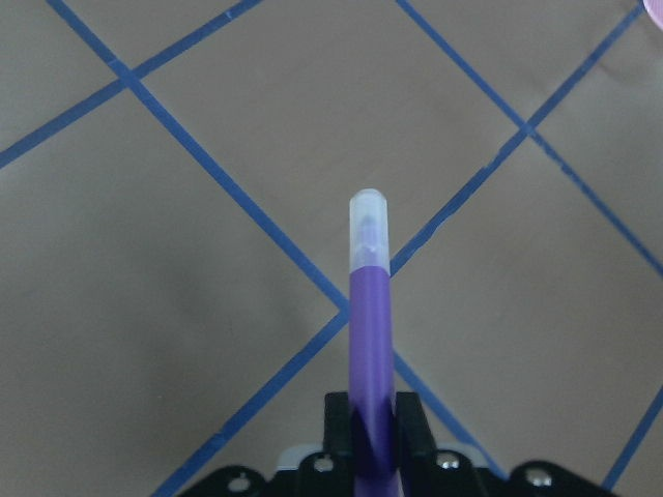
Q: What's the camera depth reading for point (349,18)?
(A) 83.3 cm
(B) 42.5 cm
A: B
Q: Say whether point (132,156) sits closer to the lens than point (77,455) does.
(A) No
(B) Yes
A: A
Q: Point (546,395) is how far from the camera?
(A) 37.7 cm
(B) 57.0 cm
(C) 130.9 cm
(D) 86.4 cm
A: A
